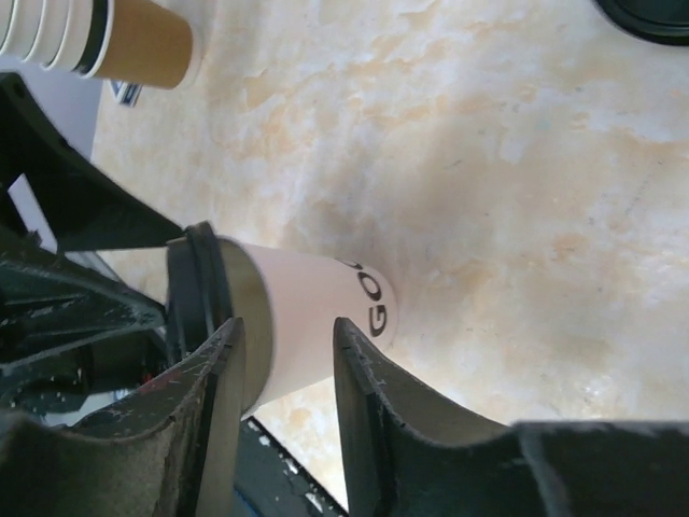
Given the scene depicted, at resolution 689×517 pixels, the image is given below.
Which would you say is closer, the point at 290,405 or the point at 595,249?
the point at 595,249

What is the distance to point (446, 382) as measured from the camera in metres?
0.263

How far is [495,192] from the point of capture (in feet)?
0.811

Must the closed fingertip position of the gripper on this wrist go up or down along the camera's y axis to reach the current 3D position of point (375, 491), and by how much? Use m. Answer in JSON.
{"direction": "down", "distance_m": 0.020}

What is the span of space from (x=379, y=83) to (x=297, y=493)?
289 millimetres

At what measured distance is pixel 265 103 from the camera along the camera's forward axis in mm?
365

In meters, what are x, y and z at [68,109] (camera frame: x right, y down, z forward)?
(-0.376, -0.203, 0.598)

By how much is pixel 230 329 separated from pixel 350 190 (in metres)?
0.194

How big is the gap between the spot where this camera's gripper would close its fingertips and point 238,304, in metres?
0.027

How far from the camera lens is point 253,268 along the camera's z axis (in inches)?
6.84

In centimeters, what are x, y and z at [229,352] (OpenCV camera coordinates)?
(-2.9, 2.3, 11.3)

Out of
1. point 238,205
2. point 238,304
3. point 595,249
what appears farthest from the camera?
point 238,205

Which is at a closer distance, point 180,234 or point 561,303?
point 561,303

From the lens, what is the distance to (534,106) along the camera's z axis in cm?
23.5

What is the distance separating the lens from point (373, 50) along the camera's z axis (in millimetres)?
298

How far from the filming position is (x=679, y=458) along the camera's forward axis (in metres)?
0.035

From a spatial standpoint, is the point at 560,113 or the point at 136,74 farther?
the point at 136,74

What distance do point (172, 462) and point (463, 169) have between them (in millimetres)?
227

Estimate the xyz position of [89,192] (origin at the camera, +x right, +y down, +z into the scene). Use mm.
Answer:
(-138, -36, 239)

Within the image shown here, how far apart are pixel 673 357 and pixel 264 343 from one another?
16.5cm

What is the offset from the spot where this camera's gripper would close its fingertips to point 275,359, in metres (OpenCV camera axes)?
(-0.008, 0.016, 0.024)

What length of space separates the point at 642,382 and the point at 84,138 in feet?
2.251

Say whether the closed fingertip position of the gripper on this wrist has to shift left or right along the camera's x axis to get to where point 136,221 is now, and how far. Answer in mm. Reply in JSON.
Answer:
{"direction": "left", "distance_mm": 100}

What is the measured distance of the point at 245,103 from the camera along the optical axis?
14.95 inches

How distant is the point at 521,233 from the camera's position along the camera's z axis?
0.238m

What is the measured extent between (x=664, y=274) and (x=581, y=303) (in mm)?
33

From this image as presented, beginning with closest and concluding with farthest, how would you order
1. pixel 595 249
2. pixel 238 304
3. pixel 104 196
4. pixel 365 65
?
pixel 238 304 < pixel 595 249 < pixel 104 196 < pixel 365 65
